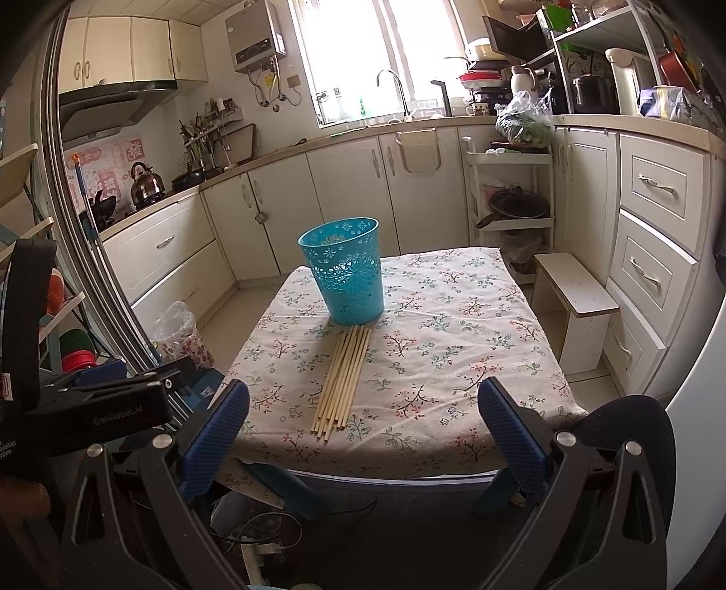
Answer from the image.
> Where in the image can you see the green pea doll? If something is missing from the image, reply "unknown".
unknown
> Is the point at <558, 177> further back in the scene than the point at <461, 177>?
no
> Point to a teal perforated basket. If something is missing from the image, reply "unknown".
<348, 272>
